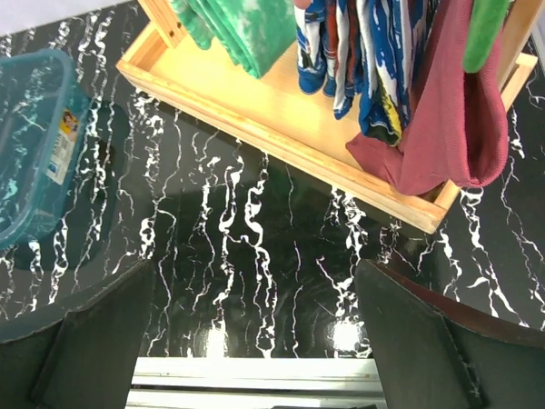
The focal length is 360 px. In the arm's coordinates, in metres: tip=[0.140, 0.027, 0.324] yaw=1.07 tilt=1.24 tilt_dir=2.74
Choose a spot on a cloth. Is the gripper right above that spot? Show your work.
Cloth: at (455, 135)
Going straight down, the gripper lands at: (328, 325)
Gap right in the picture ~ 0.106 m
Gap up in the picture ~ 0.087 m
Picture right, in the arm's axes = (cos(yaw), sin(yaw)) = (cos(1.07), sin(1.07)) = (0.480, 0.877)
Picture up, in the arm's axes = (-sin(yaw), cos(yaw)) = (-0.877, 0.480)
Move = gap right * picture right + gap up * picture up = 0.106 * (0.480, 0.877) + 0.087 * (-0.877, 0.480) = (-0.025, 0.135) m
Target = tip + move = (0.140, 0.027) + (-0.025, 0.135) = (0.115, 0.162) m
Distance to move = sqrt((-0.025)**2 + 0.135**2) = 0.137 m
Lined up (within 0.02 m)? 0.137 >= 0.02, so no
